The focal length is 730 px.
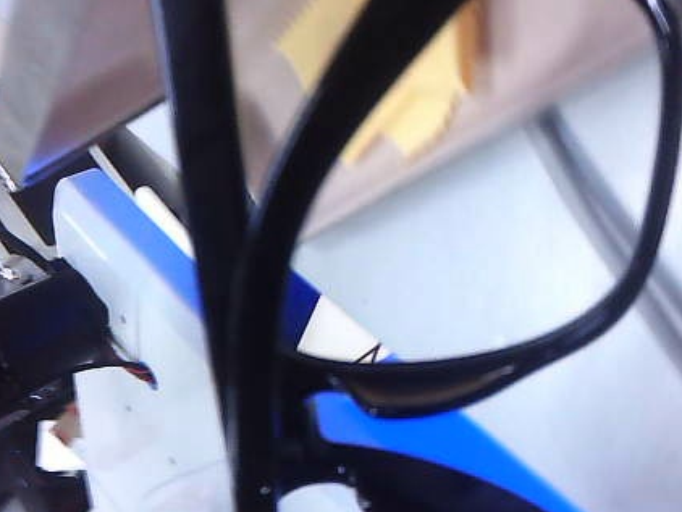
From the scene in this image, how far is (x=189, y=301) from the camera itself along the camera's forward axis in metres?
0.372

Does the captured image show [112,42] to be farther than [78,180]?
No

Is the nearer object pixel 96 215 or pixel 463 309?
pixel 463 309

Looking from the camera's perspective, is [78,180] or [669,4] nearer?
[669,4]

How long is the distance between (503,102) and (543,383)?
0.085 m

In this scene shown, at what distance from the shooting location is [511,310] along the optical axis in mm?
200

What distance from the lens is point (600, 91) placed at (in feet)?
0.498

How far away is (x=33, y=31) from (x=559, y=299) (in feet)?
0.434

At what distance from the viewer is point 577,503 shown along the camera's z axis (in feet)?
0.706

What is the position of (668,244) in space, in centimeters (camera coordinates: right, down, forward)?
(7.0, -0.2, 15.6)

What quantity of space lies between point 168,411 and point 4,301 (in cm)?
11.2

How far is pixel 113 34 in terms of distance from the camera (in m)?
0.136

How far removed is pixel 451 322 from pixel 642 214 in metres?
0.077

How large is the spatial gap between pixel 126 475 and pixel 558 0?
0.533m

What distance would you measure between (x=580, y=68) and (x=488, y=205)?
0.053m

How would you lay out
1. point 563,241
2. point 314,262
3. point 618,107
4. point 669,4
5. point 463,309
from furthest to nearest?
point 314,262
point 463,309
point 563,241
point 618,107
point 669,4

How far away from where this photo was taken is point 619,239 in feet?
0.538

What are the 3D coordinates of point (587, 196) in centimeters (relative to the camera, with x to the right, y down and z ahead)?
(5.6, -1.4, 16.5)

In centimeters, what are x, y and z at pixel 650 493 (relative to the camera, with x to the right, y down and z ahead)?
(8.1, 6.2, 19.2)

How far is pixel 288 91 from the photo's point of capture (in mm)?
217

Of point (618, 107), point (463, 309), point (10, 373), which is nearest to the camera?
point (618, 107)

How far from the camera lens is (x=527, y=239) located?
18.4cm

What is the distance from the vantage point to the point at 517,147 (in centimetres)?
17.4
